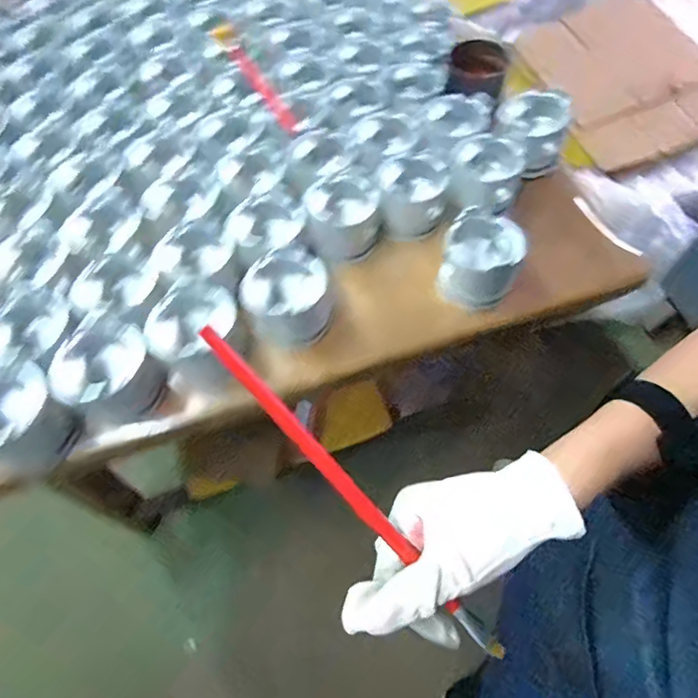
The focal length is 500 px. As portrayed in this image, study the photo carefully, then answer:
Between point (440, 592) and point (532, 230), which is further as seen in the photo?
point (532, 230)

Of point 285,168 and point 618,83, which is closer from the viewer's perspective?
point 285,168

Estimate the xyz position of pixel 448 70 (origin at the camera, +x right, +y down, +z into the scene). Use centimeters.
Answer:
(15.0, -41.7, 74.1)

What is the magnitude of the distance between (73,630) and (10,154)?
1.342m

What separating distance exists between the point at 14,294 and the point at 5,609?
1259 millimetres

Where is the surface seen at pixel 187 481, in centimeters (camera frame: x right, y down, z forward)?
(-35.2, 28.9, 107.9)

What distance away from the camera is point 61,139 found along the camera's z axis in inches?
28.61

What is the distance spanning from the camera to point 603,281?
0.657 metres

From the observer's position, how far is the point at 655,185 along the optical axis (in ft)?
5.033

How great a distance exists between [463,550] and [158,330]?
0.407 meters

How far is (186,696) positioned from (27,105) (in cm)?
154.3

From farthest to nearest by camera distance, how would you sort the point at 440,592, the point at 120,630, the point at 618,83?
the point at 618,83
the point at 120,630
the point at 440,592

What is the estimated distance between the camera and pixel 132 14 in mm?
856

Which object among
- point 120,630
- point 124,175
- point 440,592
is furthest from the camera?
point 120,630

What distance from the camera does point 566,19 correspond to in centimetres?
178.4

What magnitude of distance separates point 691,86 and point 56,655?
2.650 m

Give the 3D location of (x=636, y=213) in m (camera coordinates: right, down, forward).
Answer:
(0.871, -0.411, 1.499)

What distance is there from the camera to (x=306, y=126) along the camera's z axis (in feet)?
2.258

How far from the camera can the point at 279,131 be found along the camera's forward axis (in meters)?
0.684

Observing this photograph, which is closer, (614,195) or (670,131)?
(614,195)

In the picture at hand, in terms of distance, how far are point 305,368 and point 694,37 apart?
2074 mm

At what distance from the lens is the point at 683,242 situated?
148.6 cm

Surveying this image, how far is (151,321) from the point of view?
1.786 feet
